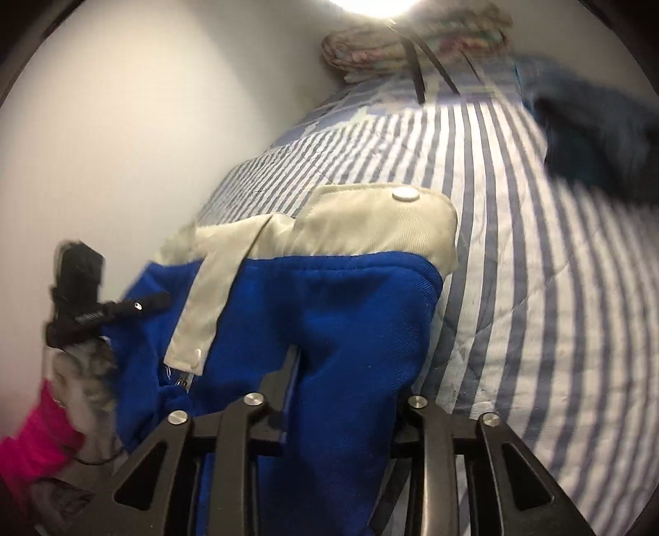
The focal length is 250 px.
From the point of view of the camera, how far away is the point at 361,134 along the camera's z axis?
1.205 feet

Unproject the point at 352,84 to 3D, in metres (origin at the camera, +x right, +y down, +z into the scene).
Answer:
(0.087, -0.798, 0.785)

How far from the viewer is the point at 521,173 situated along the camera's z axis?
6.97 inches

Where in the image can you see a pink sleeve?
[37, 437]

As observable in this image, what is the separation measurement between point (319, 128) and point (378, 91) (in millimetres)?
238

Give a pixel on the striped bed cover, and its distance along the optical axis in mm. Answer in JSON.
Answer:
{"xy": [535, 288], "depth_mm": 123}

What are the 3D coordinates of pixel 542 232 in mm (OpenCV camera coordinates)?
(160, -39, 140)

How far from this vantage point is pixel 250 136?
2.007ft

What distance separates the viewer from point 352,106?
0.534 metres

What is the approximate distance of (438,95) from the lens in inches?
15.09

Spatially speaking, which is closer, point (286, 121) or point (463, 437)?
point (463, 437)

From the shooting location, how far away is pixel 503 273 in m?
0.142

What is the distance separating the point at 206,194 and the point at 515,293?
624 mm

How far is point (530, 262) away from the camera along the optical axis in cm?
13.4

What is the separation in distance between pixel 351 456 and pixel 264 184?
417 mm

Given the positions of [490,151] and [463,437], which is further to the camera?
[490,151]

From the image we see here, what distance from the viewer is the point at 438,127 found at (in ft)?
0.933

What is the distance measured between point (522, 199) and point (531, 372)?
0.146 meters

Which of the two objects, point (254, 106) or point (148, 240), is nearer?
point (148, 240)
